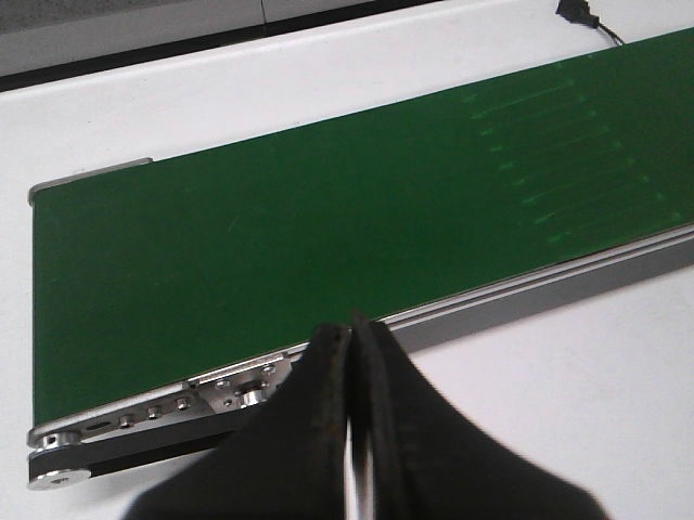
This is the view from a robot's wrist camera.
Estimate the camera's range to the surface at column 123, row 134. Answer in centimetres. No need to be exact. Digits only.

45

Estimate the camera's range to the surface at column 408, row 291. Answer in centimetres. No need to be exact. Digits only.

29

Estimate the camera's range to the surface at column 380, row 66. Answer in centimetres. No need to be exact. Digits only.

49

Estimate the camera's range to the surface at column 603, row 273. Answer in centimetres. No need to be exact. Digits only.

37

